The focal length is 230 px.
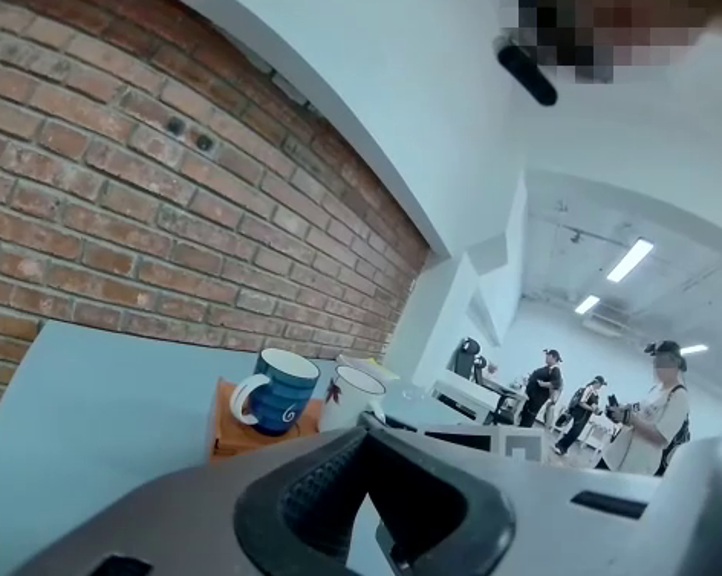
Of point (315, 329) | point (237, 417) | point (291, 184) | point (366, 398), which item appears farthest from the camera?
point (315, 329)

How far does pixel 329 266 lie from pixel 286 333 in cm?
25.7

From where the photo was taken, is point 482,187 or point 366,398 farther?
point 482,187

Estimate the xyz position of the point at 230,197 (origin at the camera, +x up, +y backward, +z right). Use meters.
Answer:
(0.212, -0.479, -0.295)

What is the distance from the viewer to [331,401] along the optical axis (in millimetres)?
279

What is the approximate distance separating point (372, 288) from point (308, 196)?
0.459 metres

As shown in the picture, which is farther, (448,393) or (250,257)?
(448,393)

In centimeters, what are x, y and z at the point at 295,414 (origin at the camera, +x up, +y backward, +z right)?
(-14.6, -23.7, -7.6)

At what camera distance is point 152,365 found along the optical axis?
32.8 centimetres

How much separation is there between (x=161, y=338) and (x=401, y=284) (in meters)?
0.960

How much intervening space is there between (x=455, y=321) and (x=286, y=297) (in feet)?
3.324

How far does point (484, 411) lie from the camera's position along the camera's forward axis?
1202 millimetres

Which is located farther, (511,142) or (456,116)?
(511,142)

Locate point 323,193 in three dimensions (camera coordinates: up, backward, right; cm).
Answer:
(28.0, -66.1, -10.9)

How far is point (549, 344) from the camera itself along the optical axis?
13.295 ft

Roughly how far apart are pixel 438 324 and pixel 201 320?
1008mm

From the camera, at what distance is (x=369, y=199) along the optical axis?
0.801 m

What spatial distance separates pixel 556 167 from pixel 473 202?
1.884 ft

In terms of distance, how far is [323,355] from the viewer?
0.839 metres

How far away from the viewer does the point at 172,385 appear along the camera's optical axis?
31.1cm

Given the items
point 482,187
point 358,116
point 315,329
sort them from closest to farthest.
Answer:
point 358,116 → point 315,329 → point 482,187

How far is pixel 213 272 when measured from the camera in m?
0.491

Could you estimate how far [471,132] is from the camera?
37.47 inches
